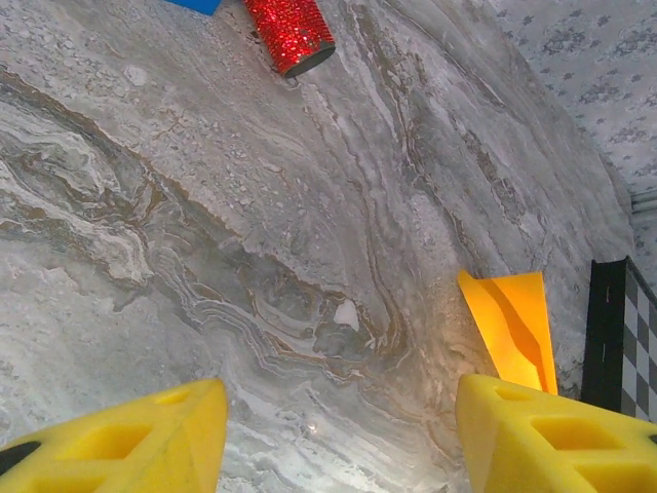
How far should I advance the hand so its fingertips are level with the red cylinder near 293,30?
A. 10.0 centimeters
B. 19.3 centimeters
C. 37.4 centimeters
B

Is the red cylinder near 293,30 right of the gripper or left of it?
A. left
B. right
A

